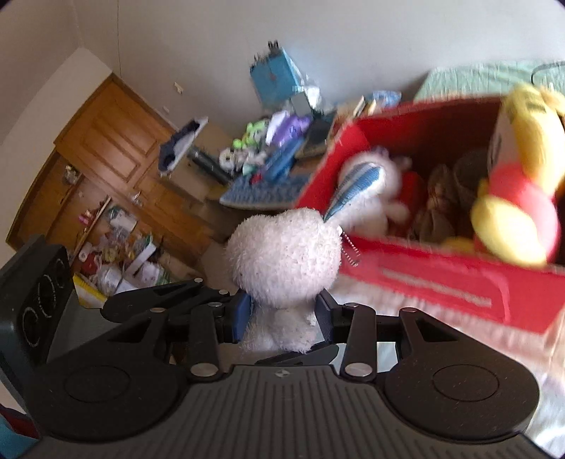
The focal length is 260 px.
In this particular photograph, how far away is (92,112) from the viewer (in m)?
1.776

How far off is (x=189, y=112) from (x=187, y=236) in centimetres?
127.1

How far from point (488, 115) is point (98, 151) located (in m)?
2.627

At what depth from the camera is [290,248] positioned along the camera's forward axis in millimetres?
124

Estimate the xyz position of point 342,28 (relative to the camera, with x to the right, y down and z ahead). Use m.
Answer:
(0.159, -0.546, 0.552)

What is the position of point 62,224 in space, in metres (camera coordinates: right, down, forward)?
(-2.215, -0.051, 1.944)

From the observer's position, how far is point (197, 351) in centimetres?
6.2

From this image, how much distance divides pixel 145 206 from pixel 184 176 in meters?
1.463

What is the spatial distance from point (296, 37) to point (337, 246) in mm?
803

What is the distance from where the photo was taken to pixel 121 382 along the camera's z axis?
0.046 metres

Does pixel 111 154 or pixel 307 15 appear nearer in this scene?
pixel 307 15

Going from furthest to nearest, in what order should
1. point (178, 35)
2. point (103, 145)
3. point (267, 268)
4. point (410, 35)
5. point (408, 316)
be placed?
point (103, 145), point (178, 35), point (410, 35), point (267, 268), point (408, 316)

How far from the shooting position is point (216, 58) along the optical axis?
96.7cm

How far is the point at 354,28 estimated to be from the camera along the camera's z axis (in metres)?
0.529

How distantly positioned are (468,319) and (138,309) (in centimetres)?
28.5

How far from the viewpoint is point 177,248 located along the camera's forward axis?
2.473m

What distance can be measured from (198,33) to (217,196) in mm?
732

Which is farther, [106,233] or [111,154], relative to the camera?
[106,233]

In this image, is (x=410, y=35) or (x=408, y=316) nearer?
(x=408, y=316)

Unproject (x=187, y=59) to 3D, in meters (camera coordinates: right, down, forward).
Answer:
(-0.494, -0.874, 1.082)

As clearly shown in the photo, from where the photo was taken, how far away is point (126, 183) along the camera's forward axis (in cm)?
212.0

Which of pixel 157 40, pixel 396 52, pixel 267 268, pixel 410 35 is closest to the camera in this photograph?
pixel 267 268

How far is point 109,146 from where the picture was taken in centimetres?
194.8
